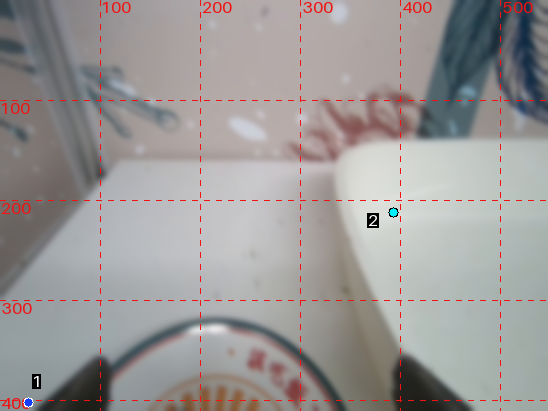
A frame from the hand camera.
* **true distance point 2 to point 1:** 0.370 m.
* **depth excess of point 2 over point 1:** 0.167 m.
